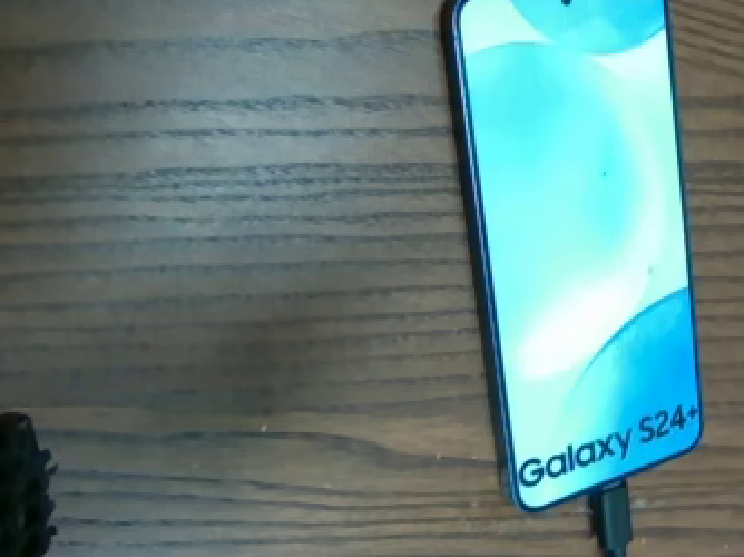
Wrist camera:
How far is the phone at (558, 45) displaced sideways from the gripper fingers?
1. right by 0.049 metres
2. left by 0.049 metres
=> 1.
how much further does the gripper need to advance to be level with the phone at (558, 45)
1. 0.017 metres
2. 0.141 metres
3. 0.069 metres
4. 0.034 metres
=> 2.
